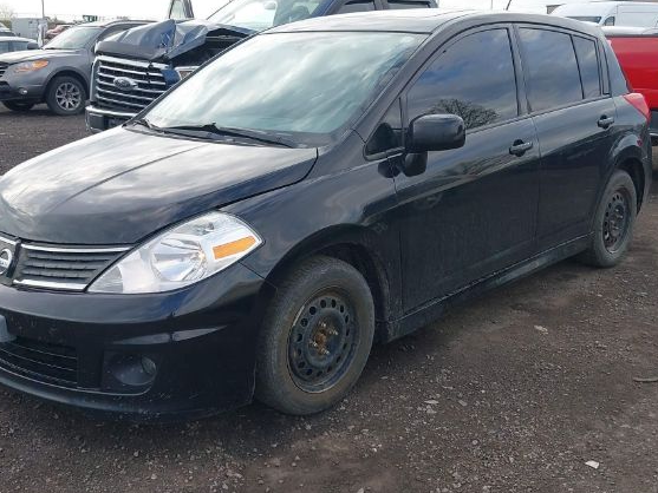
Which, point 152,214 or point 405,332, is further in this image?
point 405,332

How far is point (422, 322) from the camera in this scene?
4261mm

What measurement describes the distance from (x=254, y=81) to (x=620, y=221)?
3.06m

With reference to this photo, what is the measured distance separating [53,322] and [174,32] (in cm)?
750

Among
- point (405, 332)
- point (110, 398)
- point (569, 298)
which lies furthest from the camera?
point (569, 298)

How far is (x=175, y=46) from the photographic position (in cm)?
990

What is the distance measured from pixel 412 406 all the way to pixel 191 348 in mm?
1195

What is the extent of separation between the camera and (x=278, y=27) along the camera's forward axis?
5233 millimetres

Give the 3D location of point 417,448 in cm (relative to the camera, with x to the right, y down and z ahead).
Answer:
(38, 87, 352)

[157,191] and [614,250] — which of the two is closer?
[157,191]

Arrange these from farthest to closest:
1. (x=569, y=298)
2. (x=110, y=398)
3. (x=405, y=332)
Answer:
(x=569, y=298), (x=405, y=332), (x=110, y=398)

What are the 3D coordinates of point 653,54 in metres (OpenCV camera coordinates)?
(3.27, -1.93, 8.34)

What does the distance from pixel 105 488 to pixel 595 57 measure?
4.37 meters

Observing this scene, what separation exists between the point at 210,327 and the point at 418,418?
1.13 m

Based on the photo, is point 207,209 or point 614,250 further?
point 614,250

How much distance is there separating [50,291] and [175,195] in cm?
64

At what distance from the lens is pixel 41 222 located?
137 inches

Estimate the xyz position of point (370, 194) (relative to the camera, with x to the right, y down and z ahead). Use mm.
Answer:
(191, -242, 3819)

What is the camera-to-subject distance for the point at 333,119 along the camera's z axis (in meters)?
3.99

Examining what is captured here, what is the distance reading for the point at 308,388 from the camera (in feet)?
12.2

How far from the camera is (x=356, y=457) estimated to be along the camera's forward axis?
11.4ft

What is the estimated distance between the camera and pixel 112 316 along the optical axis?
3188 mm

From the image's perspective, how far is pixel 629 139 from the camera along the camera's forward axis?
19.2 feet
